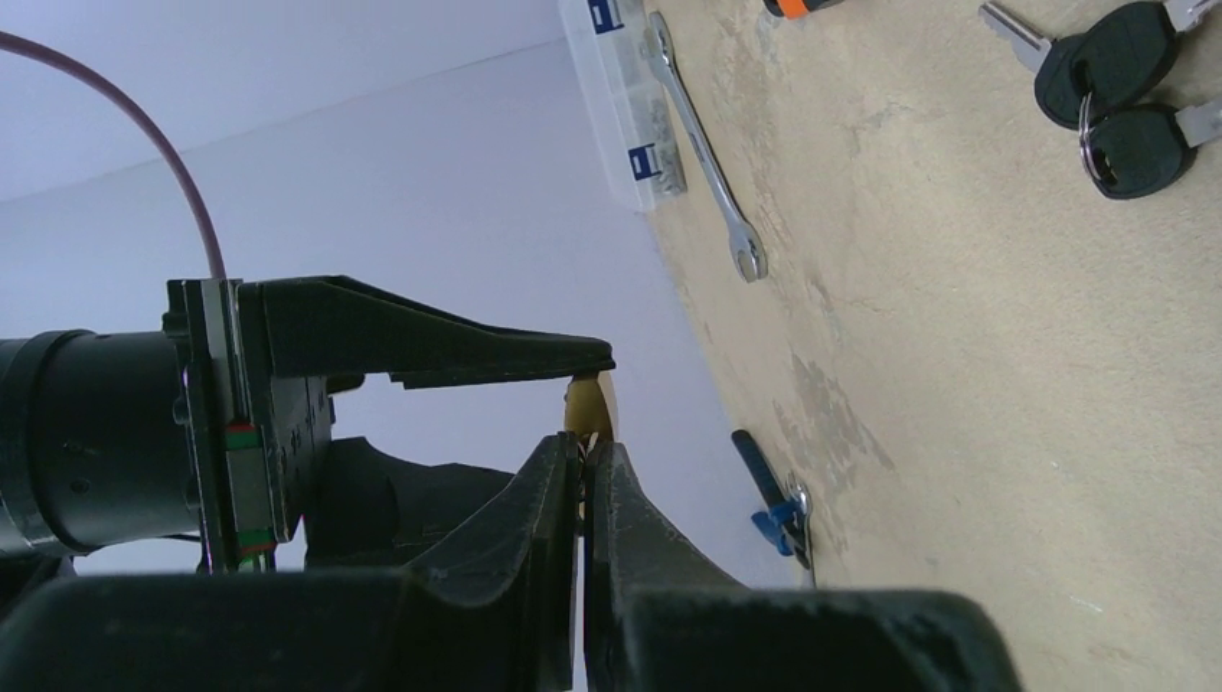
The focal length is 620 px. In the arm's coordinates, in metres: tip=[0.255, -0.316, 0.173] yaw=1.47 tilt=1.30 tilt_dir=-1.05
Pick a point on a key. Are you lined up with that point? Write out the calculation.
Key: pixel (1139, 144)
Where the gripper would land if lowered vertically: (1176, 248)
Offset right in the picture ≈ -0.027 m
Offset up in the picture ≈ 0.009 m
Picture right, in the arm's axes = (cos(yaw), sin(yaw)) = (cos(1.47), sin(1.47)) = (0.101, 0.995)
Picture up, in the arm's axes = (-sin(yaw), cos(yaw)) = (-0.995, 0.101)
Move = offset right × picture right + offset up × picture up = -0.027 × (0.101, 0.995) + 0.009 × (-0.995, 0.101) = (-0.012, -0.026) m
Goal = tip + move = (0.255, -0.316) + (-0.012, -0.026) = (0.243, -0.342) m
Distance to move = √((-0.012)² + (-0.026)²) = 0.029 m
Lined up (within 0.02 m)? 0.029 ≥ 0.02, so no
